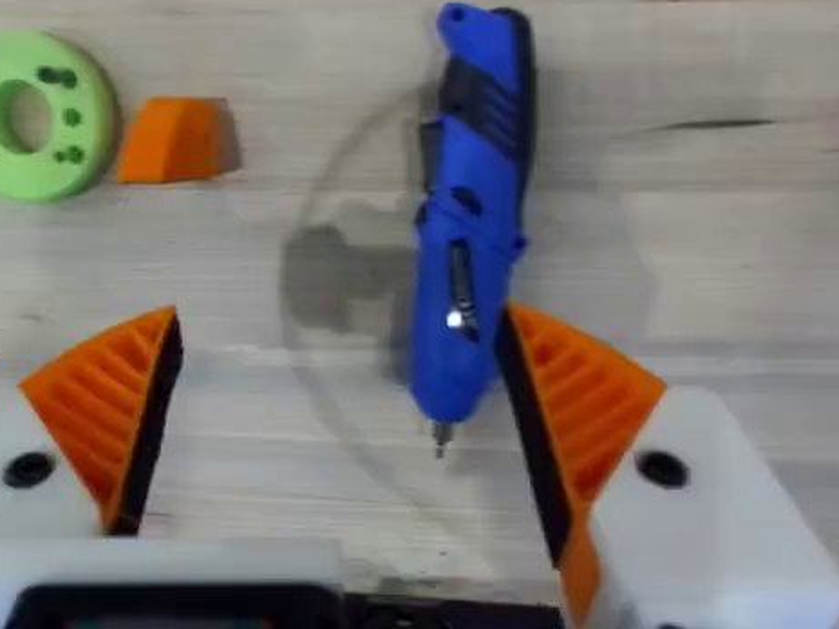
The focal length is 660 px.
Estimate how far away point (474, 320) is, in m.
0.318
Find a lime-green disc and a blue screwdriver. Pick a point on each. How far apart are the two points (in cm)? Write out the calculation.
Lime-green disc: at (17, 60), depth ≈ 33.9 cm
Blue screwdriver: at (478, 134), depth ≈ 30.8 cm
Difference across the image ≈ 23.4 cm
Depth difference = 33.9 − 30.8 = 3.1 cm
Total distance = √(difference across the image² + depth difference²) = √(23.4² + 3.1²) = 23.6 cm
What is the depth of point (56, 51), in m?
0.336
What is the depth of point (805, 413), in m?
0.354
